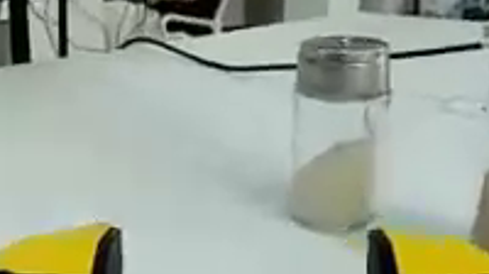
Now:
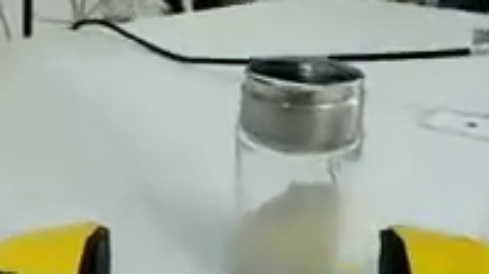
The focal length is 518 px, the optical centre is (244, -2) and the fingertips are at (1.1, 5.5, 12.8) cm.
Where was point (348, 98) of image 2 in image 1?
[377, 58]
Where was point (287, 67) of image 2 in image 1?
[326, 43]
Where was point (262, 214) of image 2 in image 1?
[312, 165]
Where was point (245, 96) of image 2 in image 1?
[299, 64]
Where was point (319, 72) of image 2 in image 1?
[352, 40]
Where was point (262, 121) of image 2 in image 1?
[311, 78]
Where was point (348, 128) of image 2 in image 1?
[379, 82]
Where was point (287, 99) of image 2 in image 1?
[329, 59]
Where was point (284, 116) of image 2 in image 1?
[328, 72]
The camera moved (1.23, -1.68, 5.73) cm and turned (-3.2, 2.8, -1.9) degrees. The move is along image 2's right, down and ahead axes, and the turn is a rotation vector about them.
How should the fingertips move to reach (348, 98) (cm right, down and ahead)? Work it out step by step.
Match in image 1: (377, 58)
Lens distortion: small
With the camera's turn undone = (377, 58) rotated by (3.2, -2.8, 1.9) degrees = (348, 32)
Parallax in y = 32 - 98 = -66 px
Pixels from centre = 32 - (-2) = 34 px
Depth = (focal length * move down - pixels from centre * move ahead) / parallax = (518 * (-1.68) - 34 * 5.73) / (-66) = (-870.24 - 194.82) / (-66) = -1065.06 / (-66) = 16.1 cm
Right of the camera = (x - centre x) * depth / focal length = (348 - 244) * 16.1 / 518 = 3.2 cm
Down from the camera = (y - centre y) * depth / focal length = (98 - (-2)) * 16.1 / 518 = 3.1 cm
From the fingertips = (right, down, depth) - fingertips = (3.2, 3.1, 16.1) - (1.1, 5.5, 12.8) = (2.1, -2.4, 3.3) cm
Is that point where the fingertips would close? no
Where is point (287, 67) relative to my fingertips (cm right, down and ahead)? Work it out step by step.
Match in image 1: (326, 43)
Lens distortion: small
With the camera's turn undone = (326, 43) rotated by (3.2, -2.8, 1.9) degrees = (299, 16)
Parallax in y = 16 - 67 = -51 px
Pixels from centre = 16 - (-2) = 18 px
Depth = (focal length * move down - pixels from centre * move ahead) / parallax = (518 * (-1.68) - 18 * 5.73) / (-51) = (-870.24 - 103.14) / (-51) = -973.38 / (-51) = 19.1 cm
Right of the camera = (x - centre x) * depth / focal length = (287 - 244) * 19.1 / 518 = 1.6 cm
Down from the camera = (y - centre y) * depth / focal length = (67 - (-2)) * 19.1 / 518 = 2.5 cm
From the fingertips = (right, down, depth) - fingertips = (1.6, 2.5, 19.1) - (1.1, 5.5, 12.8) = (0.5, -3.0, 6.3) cm
Is that point where the fingertips would close? no
